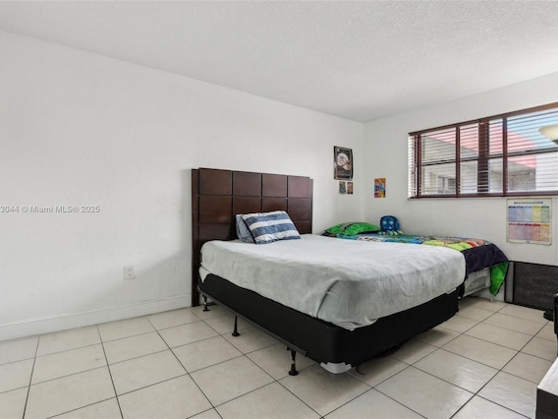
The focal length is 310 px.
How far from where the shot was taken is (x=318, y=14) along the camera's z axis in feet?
7.09

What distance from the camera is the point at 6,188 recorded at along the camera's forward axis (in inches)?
96.5

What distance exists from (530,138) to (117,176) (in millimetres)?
4211

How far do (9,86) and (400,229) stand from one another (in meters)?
4.45

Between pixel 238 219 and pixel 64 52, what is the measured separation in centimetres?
211

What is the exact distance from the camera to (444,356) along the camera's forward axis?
2121 mm

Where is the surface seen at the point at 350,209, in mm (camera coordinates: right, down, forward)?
(1111, 7, 4746)

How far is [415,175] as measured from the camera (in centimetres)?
427

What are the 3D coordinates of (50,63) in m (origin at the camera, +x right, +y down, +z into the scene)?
(-1.89, -1.21, 2.60)

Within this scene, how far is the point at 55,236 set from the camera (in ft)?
8.63

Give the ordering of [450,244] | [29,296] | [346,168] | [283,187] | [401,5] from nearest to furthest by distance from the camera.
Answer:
[401,5]
[29,296]
[450,244]
[283,187]
[346,168]

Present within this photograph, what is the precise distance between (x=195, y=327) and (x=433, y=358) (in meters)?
1.90

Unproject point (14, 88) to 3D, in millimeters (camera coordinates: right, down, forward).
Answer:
(-2069, -950, 2467)

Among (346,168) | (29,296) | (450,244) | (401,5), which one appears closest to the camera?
(401,5)

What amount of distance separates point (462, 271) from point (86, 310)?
321 centimetres

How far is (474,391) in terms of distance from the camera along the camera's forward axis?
1701 mm

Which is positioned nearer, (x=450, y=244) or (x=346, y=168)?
(x=450, y=244)

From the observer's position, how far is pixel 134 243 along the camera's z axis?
2.97 meters

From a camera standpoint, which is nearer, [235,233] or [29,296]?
[29,296]

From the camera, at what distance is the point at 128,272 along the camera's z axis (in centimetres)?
294

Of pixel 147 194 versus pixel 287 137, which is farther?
pixel 287 137

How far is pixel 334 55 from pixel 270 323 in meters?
2.30

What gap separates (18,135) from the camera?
2480 mm
